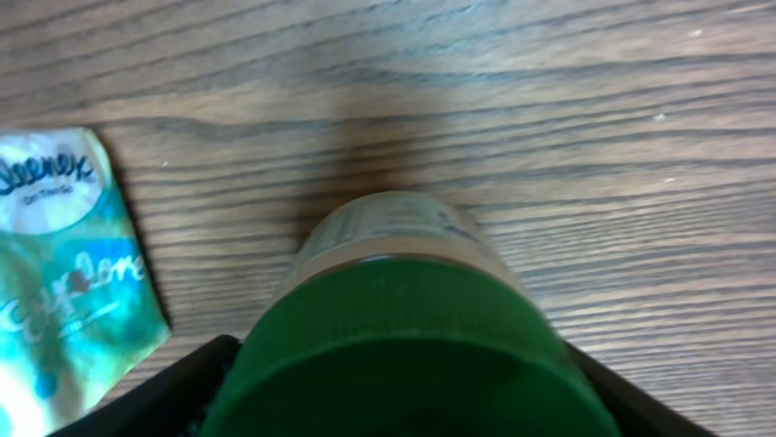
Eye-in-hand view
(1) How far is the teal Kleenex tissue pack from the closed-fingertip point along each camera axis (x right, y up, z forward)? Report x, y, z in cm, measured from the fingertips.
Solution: (-8.3, 0.6, 1.1)
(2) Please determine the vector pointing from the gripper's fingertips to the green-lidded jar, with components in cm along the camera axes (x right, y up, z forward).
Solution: (0.3, 1.6, -4.0)
